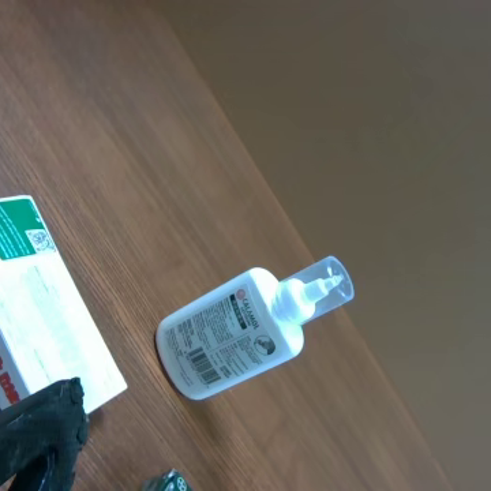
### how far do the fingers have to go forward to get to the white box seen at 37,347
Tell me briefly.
The white box seen at 37,347: 0.095 meters.

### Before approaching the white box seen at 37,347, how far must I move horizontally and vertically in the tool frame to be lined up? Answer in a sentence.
It's 0.125 meters left and 0.062 meters down in the gripper's frame.

